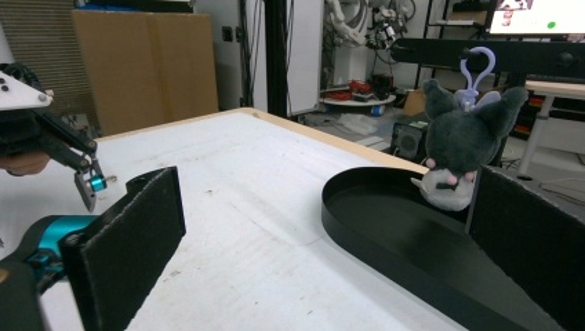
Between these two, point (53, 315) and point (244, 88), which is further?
point (244, 88)

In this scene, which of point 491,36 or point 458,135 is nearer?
point 458,135

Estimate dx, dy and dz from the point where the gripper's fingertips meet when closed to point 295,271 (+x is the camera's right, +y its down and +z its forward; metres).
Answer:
(-0.006, 0.092, 0.165)

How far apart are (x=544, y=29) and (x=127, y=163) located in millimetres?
1669

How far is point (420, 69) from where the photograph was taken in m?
3.108

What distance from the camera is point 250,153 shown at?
1.701 feet

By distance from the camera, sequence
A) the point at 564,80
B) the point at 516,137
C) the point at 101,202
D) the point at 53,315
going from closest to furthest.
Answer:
1. the point at 53,315
2. the point at 101,202
3. the point at 564,80
4. the point at 516,137

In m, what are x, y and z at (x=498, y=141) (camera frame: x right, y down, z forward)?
(0.188, -0.021, 0.272)

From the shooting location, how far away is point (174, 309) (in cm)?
24.0

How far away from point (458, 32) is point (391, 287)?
321.9 cm

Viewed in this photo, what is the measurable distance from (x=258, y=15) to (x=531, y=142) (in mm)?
1494

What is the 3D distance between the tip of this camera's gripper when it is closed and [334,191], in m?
0.277

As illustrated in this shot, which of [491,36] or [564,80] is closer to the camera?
[564,80]

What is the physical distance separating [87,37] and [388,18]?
2.416 m

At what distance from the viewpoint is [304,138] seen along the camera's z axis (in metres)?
0.582

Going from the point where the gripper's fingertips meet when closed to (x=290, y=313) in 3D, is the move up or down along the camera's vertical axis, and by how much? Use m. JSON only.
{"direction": "down", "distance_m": 0.112}

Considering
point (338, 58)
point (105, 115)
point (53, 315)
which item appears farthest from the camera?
point (338, 58)

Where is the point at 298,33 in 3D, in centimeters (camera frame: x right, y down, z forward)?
(4.6, -103.6, 236.4)

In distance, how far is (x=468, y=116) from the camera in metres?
0.279

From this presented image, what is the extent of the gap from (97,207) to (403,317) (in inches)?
14.30

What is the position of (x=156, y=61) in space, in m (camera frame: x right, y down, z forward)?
(-0.819, -0.623, 1.795)

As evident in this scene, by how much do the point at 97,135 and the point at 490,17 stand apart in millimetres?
2385

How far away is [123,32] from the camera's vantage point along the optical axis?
1.658 metres

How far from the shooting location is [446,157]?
29.3cm

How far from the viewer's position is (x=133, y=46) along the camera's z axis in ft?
5.596

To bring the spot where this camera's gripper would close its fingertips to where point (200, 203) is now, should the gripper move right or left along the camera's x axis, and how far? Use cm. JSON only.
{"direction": "left", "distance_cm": 12.5}

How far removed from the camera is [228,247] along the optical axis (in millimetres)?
306
